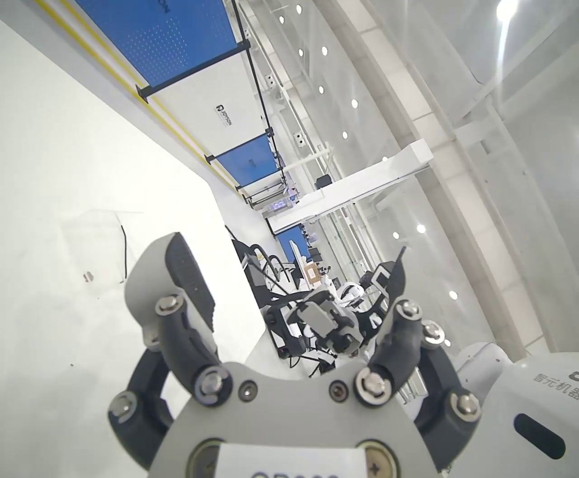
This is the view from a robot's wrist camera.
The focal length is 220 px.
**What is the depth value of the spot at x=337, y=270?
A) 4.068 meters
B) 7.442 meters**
B)

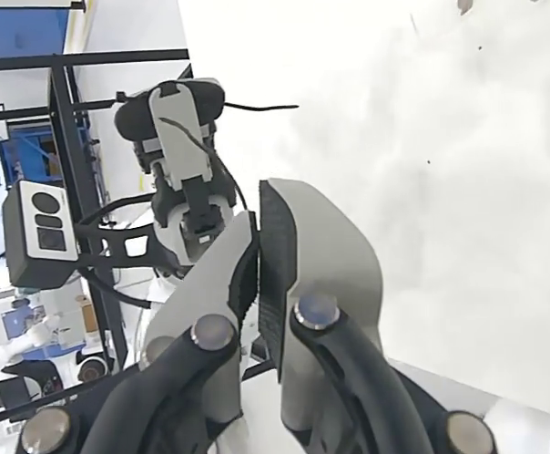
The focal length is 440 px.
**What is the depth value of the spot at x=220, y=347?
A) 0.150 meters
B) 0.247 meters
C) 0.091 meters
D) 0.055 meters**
C)

